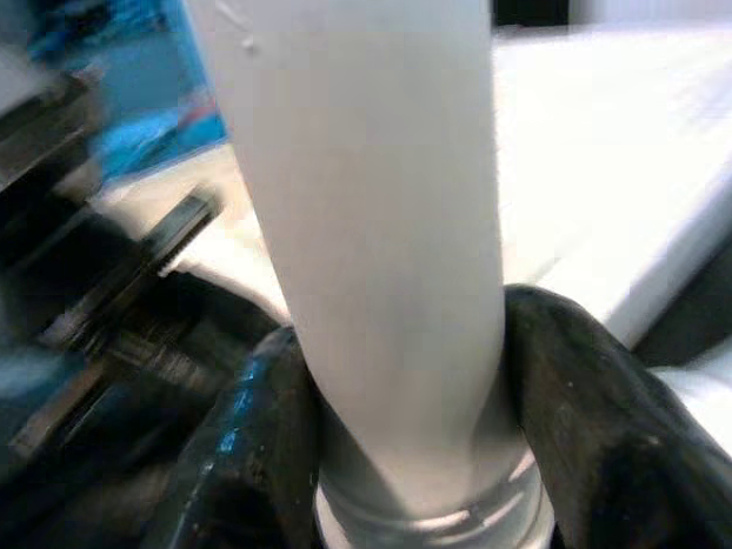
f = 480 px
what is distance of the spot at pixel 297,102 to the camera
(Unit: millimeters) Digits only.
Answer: 56
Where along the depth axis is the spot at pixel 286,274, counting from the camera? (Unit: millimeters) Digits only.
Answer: 67
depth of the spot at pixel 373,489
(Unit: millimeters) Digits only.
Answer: 80
